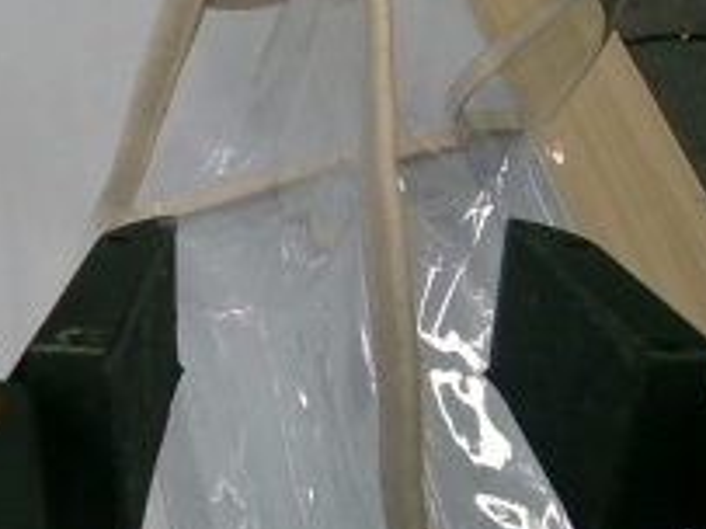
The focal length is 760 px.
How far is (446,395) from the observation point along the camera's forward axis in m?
0.310

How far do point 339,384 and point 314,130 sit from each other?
0.117 metres

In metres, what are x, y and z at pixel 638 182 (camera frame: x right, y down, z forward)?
(0.137, -0.040, 0.383)

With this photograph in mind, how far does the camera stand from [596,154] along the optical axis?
0.384 meters

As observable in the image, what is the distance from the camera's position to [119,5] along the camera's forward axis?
35.1 cm

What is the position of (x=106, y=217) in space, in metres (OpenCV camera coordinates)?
(-0.100, -0.019, 0.297)

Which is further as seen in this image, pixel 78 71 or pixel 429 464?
pixel 78 71

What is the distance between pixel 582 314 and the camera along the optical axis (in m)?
0.083

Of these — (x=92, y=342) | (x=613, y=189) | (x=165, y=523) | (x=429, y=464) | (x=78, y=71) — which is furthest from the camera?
(x=613, y=189)

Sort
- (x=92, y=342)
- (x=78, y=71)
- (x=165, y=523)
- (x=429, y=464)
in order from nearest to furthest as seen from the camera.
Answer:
(x=92, y=342) < (x=165, y=523) < (x=429, y=464) < (x=78, y=71)

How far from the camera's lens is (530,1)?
0.398 m

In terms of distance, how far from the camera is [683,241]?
1.231 ft

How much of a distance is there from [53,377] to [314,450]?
0.230 m

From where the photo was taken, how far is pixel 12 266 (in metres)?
0.293

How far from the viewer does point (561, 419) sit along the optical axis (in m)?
0.087

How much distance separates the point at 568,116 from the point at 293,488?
0.751 feet

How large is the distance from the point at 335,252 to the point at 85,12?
0.169 m

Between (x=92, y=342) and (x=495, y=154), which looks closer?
(x=92, y=342)

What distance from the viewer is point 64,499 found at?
0.237 feet

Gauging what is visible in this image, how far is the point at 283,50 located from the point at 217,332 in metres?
0.145

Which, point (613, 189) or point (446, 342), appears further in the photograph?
point (613, 189)

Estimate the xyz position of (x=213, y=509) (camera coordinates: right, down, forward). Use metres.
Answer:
(-0.051, 0.089, 0.275)
